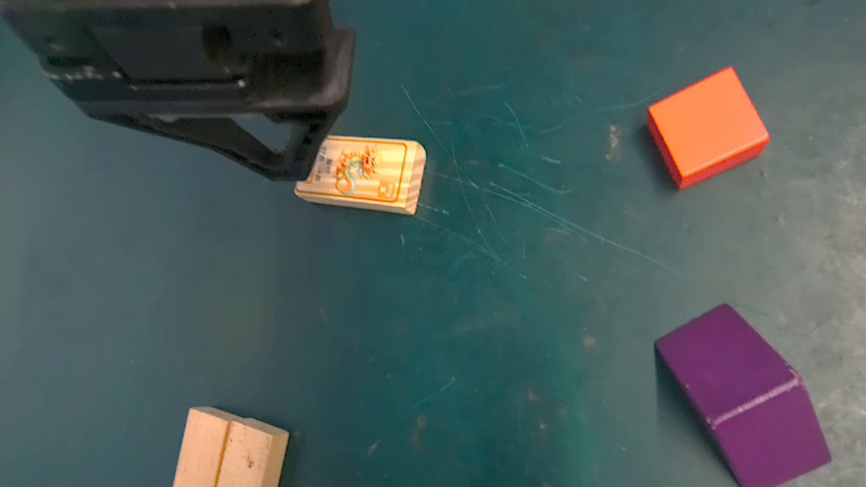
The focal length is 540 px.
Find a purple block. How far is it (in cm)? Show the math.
Position in the image: (747, 392)
Opposite edges: (706, 424), (793, 369)
Apparent size = √((793 - 706)² + (424 - 369)²) = 103 px
Physical size ≈ 3.1 cm
Depth = focal length · physical size / apparent size = 540 · 3.1 / 103 = 16.3 cm
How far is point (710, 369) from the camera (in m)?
0.18
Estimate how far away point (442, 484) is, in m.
0.23
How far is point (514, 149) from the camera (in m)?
0.24
